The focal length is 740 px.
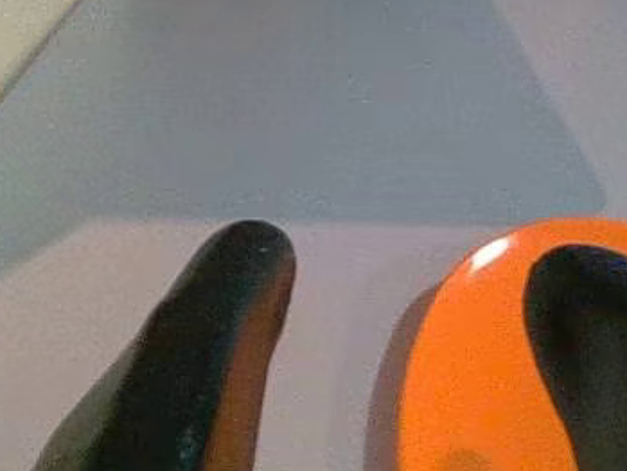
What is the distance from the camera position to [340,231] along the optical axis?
1.093 feet

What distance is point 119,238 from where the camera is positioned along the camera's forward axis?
32.8 cm

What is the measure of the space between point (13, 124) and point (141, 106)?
7.0cm

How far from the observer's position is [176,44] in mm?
515

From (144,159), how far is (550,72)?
27.4cm

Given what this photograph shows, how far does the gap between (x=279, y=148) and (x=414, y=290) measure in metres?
0.134

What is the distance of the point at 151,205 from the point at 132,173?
32 mm

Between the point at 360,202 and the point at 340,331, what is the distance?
9.1 cm

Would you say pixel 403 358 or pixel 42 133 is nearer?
pixel 403 358

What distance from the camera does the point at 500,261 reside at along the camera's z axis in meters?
0.285

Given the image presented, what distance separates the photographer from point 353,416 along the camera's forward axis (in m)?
0.245

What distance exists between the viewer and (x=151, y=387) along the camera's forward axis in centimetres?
6.8

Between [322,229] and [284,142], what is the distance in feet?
0.278

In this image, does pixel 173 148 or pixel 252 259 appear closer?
pixel 252 259

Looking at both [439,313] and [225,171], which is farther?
[225,171]

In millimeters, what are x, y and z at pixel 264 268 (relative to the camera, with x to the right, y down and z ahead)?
(-6, 4, 93)

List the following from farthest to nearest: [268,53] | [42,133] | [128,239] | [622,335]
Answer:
[268,53]
[42,133]
[128,239]
[622,335]

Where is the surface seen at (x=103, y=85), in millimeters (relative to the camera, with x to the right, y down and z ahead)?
(-131, -93, 458)

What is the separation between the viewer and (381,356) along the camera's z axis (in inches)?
10.49

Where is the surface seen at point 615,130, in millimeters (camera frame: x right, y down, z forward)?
(175, -61, 413)

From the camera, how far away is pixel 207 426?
6.4 centimetres

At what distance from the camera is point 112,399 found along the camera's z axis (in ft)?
0.223

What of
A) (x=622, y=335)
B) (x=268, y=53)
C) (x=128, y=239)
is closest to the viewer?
(x=622, y=335)
